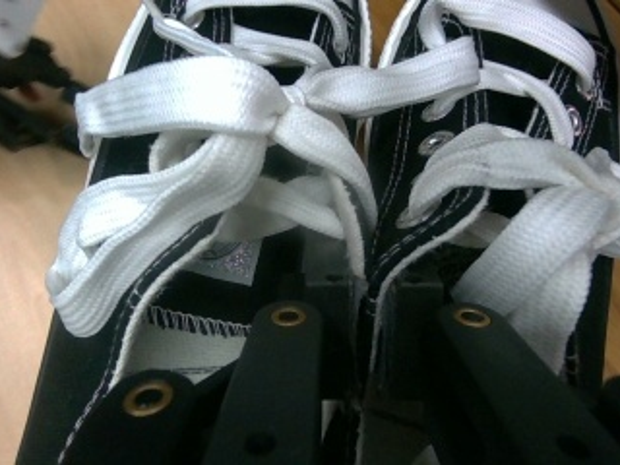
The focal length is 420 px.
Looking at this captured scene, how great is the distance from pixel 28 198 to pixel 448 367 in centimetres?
37.9

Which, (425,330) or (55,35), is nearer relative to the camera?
(425,330)

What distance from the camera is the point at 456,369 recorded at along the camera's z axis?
63 millimetres

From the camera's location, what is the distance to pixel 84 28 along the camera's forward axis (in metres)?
0.407

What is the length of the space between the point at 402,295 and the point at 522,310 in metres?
0.025

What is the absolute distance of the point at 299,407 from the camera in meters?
0.054

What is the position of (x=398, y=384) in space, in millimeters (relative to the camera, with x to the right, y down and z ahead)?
(16, 28, 78)

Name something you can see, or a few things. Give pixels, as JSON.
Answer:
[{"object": "white laces", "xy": [223, 124]}]

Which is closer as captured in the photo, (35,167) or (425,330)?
(425,330)

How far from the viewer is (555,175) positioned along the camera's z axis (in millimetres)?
81

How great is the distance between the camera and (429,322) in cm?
7.5

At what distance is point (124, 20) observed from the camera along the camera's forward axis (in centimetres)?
41.8

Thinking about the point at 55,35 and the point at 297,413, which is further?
the point at 55,35

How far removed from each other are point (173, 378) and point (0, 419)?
320 mm

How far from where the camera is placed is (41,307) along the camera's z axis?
1.045ft

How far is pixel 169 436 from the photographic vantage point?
51 millimetres

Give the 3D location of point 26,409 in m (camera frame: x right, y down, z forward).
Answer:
(-0.199, 0.125, 0.295)

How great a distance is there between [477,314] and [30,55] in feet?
1.219
